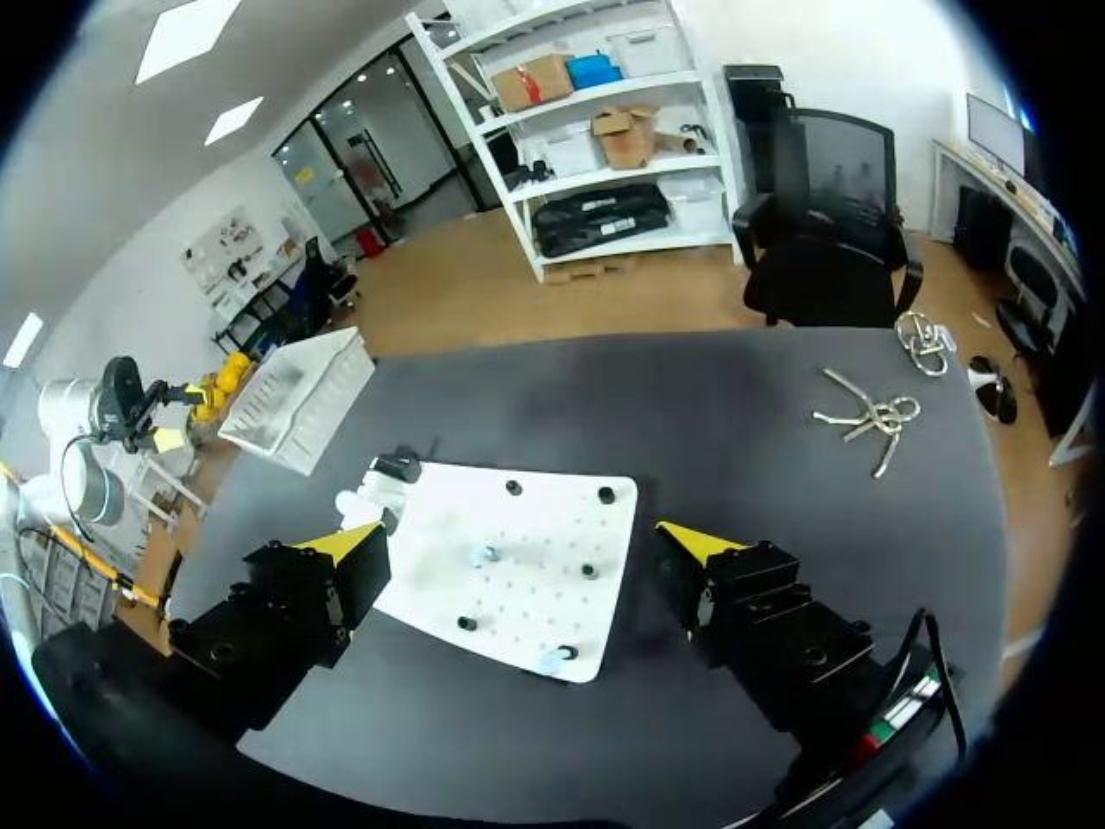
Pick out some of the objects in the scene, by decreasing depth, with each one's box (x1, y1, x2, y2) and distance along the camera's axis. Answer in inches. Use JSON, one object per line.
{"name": "cardboard box", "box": [544, 254, 637, 285], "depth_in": 79.0}
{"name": "black bag", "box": [532, 183, 668, 257], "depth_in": 71.1}
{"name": "white metal shelf", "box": [539, 225, 732, 266], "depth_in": 65.8}
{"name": "white plastic basket", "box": [658, 171, 723, 233], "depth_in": 57.7}
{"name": "white plastic basket", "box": [539, 121, 606, 178], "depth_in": 55.6}
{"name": "white metal shelf", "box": [509, 154, 720, 202], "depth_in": 53.0}
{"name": "cardboard box", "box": [592, 104, 658, 169], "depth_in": 48.2}
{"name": "white plastic basket", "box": [219, 328, 375, 475], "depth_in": 24.6}
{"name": "white pegboard", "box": [357, 463, 637, 682], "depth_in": 10.1}

